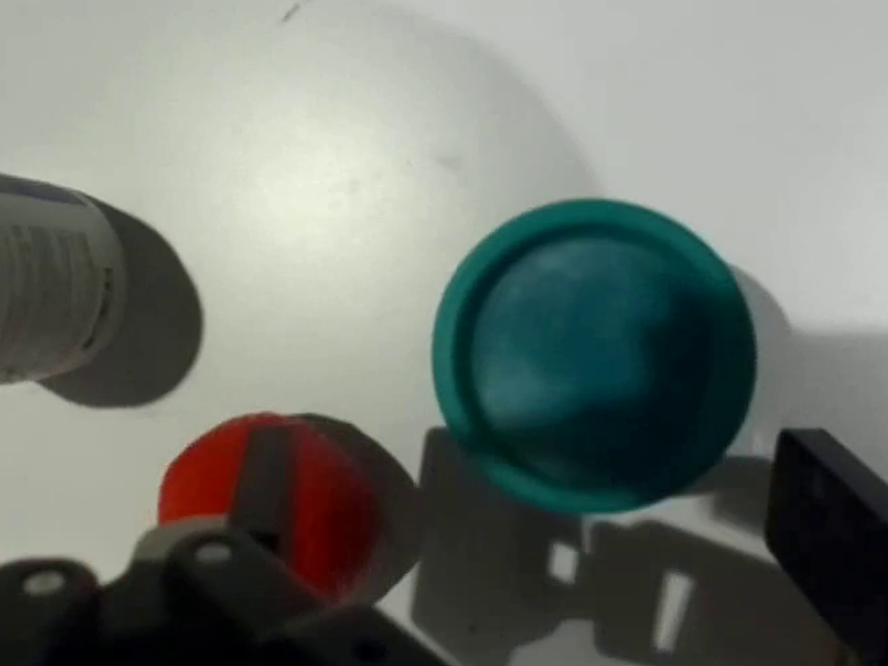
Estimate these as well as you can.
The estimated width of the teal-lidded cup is 5.1 cm.
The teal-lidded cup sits 15.8 cm from the camera.
